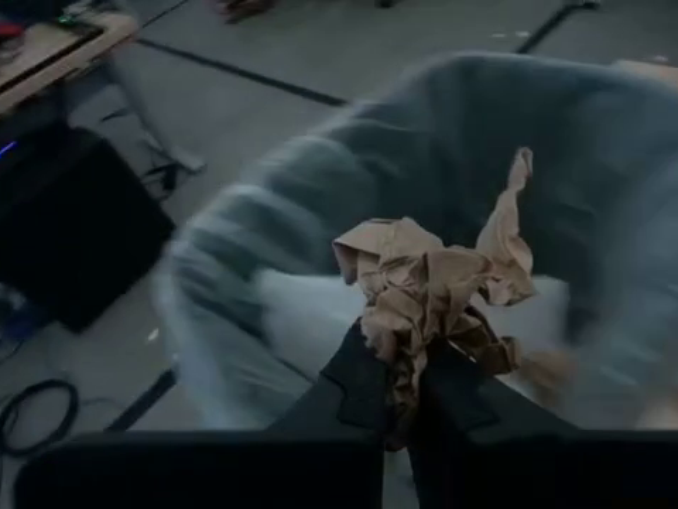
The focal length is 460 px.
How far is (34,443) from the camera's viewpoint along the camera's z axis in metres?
1.518

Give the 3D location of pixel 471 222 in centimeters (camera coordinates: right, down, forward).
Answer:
(8.2, -2.0, 28.2)

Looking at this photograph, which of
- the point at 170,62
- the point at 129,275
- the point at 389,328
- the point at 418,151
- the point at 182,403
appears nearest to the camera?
the point at 389,328

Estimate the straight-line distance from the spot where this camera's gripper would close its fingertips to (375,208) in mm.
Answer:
166

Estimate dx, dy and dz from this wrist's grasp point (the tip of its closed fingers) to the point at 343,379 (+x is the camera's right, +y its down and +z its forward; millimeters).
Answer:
(-13, 0, -36)

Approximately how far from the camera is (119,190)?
1743 mm

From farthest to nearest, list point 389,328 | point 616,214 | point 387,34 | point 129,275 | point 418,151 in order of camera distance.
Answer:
point 387,34
point 129,275
point 418,151
point 616,214
point 389,328

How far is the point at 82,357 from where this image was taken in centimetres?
175.5

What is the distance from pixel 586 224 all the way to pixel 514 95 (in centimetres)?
8.0

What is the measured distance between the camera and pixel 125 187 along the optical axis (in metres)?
1.757

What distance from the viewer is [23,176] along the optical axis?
5.209 ft

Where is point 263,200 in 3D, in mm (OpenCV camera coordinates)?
(-38, -27, 232)

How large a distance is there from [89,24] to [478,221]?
206.3 centimetres

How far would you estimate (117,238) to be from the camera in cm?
181.5

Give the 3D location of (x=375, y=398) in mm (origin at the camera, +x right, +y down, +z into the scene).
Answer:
(5, 21, 67)

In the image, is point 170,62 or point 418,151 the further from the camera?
point 170,62

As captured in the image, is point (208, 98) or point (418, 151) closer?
point (418, 151)

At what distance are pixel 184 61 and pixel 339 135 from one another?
3.482m

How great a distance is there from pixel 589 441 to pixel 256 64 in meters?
3.208

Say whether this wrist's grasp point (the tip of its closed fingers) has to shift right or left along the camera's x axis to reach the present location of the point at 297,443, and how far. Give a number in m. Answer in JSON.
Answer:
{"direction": "left", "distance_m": 0.017}

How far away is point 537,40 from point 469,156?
7.826 feet

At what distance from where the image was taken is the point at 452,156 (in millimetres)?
271

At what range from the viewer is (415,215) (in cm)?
27.9

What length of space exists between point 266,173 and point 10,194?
5.455ft

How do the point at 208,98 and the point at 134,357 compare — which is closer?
the point at 134,357

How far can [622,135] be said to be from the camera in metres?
0.216

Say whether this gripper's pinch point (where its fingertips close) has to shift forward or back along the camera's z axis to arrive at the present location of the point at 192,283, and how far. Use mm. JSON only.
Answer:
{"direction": "forward", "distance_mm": 95}
